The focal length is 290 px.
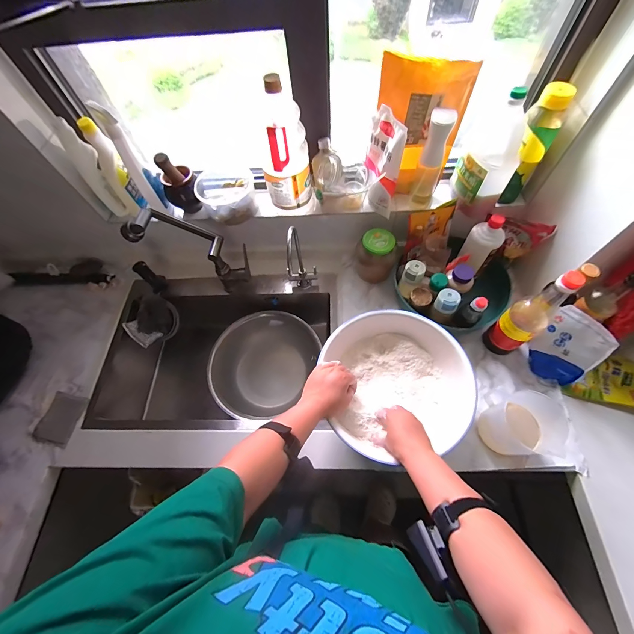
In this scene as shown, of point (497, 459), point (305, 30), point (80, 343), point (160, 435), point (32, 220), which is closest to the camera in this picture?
point (305, 30)

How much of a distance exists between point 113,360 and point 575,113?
1.222 meters

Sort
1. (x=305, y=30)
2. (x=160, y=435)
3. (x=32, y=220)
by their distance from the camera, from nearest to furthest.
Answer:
(x=305, y=30) < (x=160, y=435) < (x=32, y=220)

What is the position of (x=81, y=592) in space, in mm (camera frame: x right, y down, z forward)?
(-164, 192, 204)

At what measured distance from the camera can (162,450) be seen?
0.699m

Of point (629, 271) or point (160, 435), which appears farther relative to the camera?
point (160, 435)

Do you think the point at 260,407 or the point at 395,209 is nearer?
the point at 395,209

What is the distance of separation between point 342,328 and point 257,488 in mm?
381

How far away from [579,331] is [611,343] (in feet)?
0.205

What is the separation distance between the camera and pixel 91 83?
25.71 inches

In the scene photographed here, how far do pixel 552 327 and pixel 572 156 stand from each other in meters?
0.364

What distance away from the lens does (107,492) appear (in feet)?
2.217

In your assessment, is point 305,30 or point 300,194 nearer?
point 305,30

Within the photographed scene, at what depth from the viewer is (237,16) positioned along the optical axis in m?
0.666

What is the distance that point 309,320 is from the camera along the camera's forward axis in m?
0.970

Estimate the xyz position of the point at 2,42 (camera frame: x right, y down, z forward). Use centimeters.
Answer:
(-56.2, -49.1, 52.5)

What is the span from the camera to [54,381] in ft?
2.438

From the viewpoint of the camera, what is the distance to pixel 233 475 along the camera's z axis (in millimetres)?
364

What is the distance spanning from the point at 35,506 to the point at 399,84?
120.6 cm

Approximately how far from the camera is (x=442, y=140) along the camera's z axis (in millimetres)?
617

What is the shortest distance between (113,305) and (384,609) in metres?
0.949

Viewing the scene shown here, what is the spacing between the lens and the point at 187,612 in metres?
0.212

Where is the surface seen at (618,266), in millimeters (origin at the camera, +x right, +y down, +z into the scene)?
(589, -99, 574)
